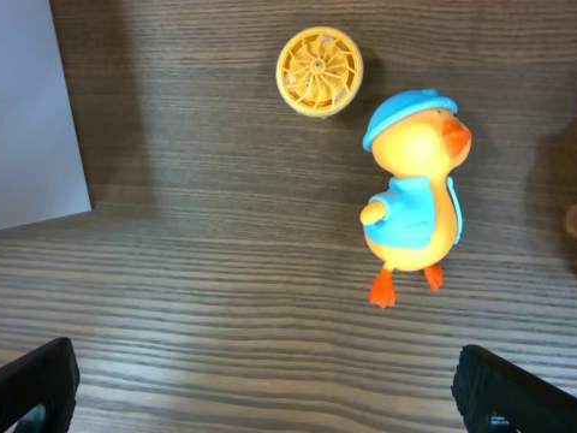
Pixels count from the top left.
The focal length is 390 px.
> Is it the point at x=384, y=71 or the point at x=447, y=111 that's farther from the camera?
the point at x=384, y=71
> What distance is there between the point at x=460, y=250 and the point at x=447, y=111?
0.097 m
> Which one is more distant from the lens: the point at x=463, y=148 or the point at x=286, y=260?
the point at x=286, y=260
